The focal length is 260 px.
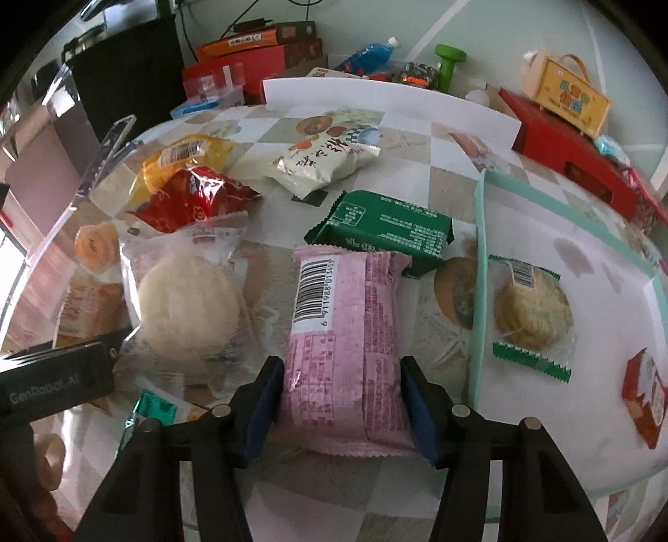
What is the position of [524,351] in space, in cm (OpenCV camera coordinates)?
(9.5, 2.9, 10.4)

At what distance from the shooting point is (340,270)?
0.361 ft

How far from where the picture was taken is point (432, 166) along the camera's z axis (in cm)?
20.4

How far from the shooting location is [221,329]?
11.1 centimetres

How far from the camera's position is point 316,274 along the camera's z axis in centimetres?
11.3

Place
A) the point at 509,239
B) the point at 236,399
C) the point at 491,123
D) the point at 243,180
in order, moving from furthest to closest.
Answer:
the point at 491,123 > the point at 243,180 > the point at 509,239 > the point at 236,399

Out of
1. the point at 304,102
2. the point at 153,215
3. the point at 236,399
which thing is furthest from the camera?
the point at 304,102

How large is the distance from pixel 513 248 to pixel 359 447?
0.17 m

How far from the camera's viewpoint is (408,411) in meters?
0.09

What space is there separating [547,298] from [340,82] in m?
0.36

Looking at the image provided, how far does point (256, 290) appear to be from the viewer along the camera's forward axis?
0.14 metres

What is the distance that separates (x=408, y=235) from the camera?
132 millimetres

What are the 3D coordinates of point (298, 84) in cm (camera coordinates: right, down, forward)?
(-5.9, -31.6, 28.7)

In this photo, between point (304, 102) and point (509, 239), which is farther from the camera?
point (304, 102)

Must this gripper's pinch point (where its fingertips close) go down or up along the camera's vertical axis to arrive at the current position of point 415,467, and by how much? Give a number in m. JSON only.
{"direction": "down", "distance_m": 0.045}

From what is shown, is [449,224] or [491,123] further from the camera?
[491,123]

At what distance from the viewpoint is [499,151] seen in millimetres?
230

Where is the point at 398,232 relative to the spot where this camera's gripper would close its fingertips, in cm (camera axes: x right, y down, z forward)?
(3.2, -7.0, 0.5)

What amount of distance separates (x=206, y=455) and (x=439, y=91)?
0.65 metres

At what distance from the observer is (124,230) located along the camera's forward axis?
0.18 meters

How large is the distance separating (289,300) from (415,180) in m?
0.14

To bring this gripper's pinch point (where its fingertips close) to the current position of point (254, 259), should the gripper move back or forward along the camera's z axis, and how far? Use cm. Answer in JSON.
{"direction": "forward", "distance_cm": 2.4}

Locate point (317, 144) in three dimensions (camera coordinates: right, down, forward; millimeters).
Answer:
(-17, -124, 187)

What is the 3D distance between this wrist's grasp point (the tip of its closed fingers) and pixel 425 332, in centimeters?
4.8

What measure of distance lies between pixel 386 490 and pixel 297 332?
8.5cm

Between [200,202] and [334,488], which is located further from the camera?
[200,202]

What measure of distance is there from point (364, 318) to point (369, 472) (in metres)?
0.07
